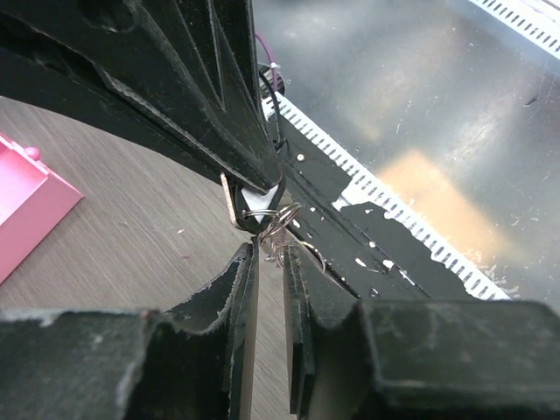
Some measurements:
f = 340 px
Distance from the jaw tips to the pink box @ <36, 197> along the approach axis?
Still 18.3 cm.
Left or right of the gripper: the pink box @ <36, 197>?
I'm going with left.
